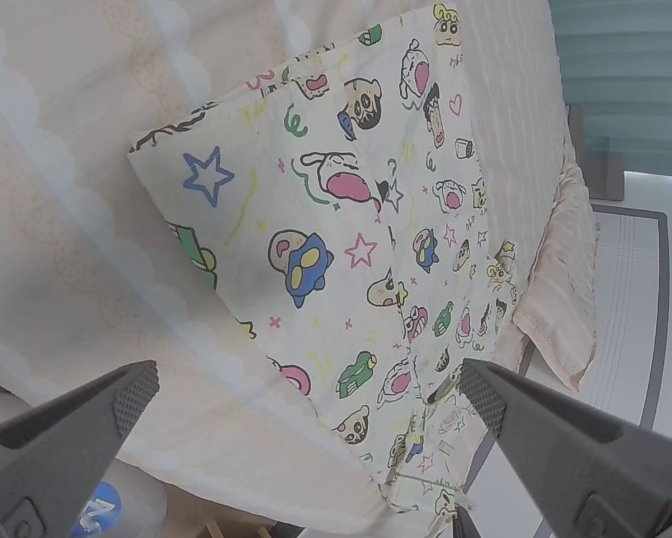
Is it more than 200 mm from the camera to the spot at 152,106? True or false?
False

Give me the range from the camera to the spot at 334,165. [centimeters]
19.3 cm

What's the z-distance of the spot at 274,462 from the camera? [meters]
0.244 m

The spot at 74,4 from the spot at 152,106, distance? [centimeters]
6.0 cm

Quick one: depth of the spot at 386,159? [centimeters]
23.3 cm

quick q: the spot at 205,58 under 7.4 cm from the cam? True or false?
False

